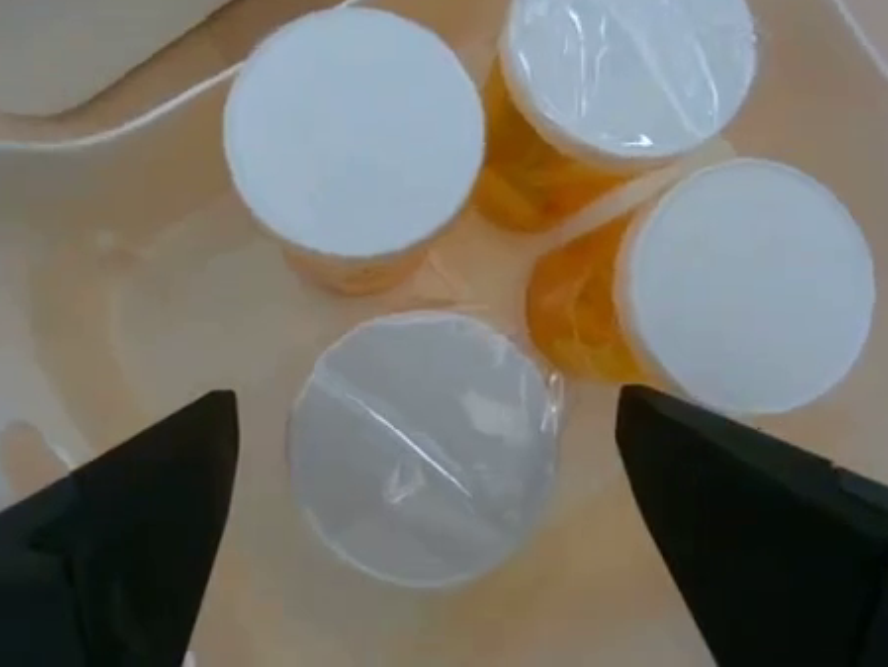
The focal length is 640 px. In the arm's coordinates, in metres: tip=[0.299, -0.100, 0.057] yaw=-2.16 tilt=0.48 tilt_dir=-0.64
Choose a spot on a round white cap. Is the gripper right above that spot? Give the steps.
Round white cap: pixel (424, 420)
Where the gripper would land: (436, 415)
Gap right in the image ~ -0.002 m
Gap up in the image ~ 0.000 m
Image right, in the arm's axes = (cos(yaw), sin(yaw)) = (cos(-2.16), sin(-2.16)) = (-0.556, -0.831)
Image up, in the arm's axes = (-sin(yaw), cos(yaw)) = (0.831, -0.556)
Move = gap right * image right + gap up * image up = -0.002 * (-0.556, -0.831) + 0.000 * (0.831, -0.556) = (0.001, 0.002) m
Goal = tip + move = (0.299, -0.100) + (0.001, 0.002) = (0.300, -0.098) m
Distance to move = sqrt(0.001**2 + 0.002**2) = 0.002 m
Lined up (within 0.02 m)? 0.002 < 0.02, so yes
